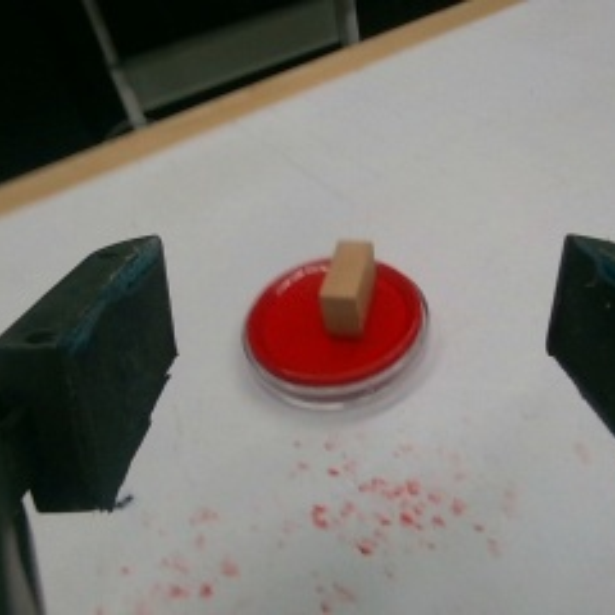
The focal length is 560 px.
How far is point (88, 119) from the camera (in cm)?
163.3
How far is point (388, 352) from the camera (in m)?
0.220
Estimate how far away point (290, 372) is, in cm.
21.9
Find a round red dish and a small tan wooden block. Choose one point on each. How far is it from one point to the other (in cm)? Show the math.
Round red dish: at (308, 362), depth ≈ 22.2 cm
Small tan wooden block: at (347, 290), depth ≈ 21.3 cm
Gap across the image ≈ 3.2 cm
Depth gap = 22.2 - 21.3 = 0.9 cm
Distance = √(gap across the image² + depth gap²) = √(3.2² + 0.9²) = 3.3 cm
